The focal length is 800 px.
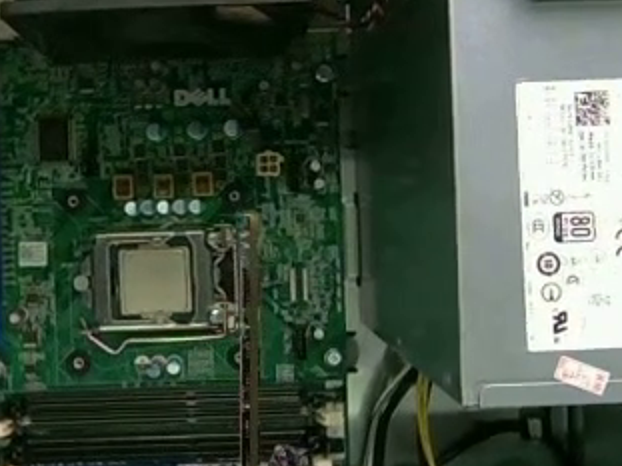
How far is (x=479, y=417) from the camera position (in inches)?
15.63

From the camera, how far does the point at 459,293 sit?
23.8 cm

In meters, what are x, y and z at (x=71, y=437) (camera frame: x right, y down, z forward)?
(-0.110, 0.094, 0.357)

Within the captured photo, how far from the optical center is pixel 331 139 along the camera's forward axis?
0.372 metres

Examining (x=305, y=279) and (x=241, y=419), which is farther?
(x=305, y=279)

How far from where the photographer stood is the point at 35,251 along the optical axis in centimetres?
35.4

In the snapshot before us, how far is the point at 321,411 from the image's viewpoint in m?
0.364

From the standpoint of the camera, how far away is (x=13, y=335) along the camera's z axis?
0.354m

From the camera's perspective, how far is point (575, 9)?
237 mm

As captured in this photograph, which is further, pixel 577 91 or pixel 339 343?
pixel 339 343

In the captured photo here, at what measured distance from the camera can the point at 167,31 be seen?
25.8cm

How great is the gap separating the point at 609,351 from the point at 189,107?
0.206 m

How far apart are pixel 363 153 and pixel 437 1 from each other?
0.129 meters

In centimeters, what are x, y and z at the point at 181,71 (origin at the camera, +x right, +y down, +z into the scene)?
(-6.0, -7.5, 36.1)

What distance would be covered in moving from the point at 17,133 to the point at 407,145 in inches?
7.14

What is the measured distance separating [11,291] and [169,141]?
0.331 feet

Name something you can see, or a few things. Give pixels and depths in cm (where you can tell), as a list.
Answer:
- ram (247, 363)
- grey power supply (563, 221): 24.0 cm

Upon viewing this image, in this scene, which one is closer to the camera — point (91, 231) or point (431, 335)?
point (431, 335)
